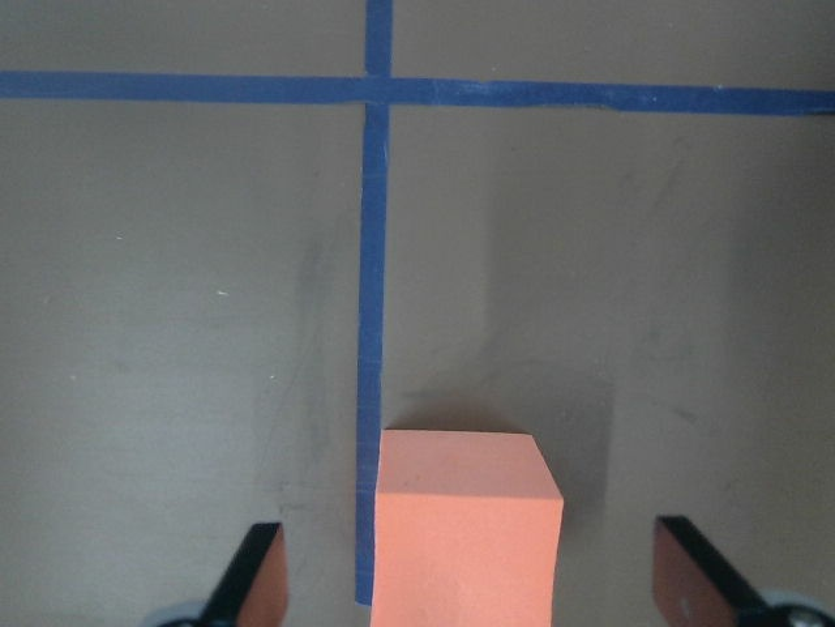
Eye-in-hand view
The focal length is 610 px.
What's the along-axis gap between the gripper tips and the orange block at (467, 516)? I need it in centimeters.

It's 3.4cm.

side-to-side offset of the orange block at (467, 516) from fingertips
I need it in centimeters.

Looks like 0.3cm to the right.

